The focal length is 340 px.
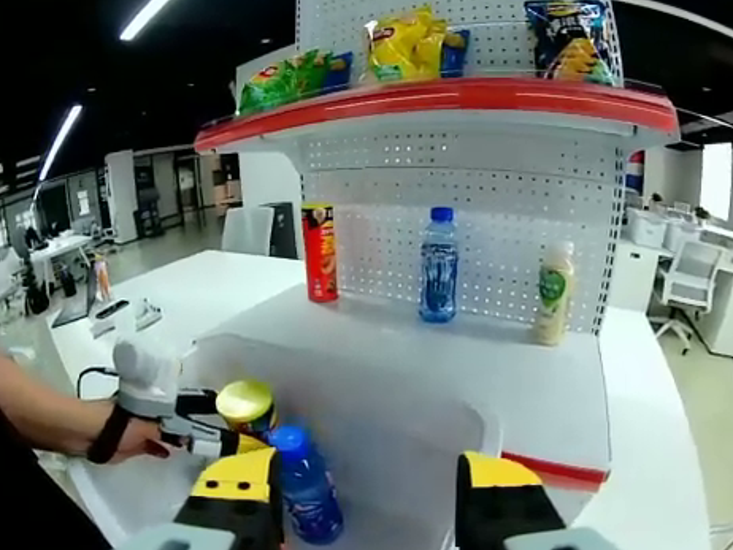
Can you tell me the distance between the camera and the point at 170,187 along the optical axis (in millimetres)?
6170

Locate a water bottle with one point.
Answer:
(440, 265)

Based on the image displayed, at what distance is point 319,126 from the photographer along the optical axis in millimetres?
411

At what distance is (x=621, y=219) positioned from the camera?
45.6 centimetres

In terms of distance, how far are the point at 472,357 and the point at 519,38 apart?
1.878 ft

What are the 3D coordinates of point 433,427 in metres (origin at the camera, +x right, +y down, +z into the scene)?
(0.070, 0.158, 0.317)

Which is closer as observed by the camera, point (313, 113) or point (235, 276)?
point (313, 113)

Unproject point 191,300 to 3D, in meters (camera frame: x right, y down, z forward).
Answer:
(-0.702, 0.094, 1.206)

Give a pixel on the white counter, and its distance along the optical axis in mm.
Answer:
[486, 365], 466 mm

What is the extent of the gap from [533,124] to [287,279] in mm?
1108

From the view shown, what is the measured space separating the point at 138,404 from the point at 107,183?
24.451ft

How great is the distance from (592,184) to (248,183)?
3592 millimetres

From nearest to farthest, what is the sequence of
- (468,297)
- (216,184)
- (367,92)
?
(367,92), (468,297), (216,184)

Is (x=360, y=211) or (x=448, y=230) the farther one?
(x=360, y=211)

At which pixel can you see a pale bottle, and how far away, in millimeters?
(552, 294), 472 millimeters

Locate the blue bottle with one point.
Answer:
(303, 487)

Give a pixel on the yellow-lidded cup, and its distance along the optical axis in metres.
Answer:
(245,401), 0.345 metres

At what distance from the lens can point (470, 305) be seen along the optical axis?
657 mm

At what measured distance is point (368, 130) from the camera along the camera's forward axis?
0.659 meters

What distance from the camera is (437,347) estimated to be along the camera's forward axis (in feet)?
1.713

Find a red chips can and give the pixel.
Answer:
(319, 252)

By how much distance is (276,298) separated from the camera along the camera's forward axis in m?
0.752

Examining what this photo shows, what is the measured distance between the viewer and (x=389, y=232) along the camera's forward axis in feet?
2.333
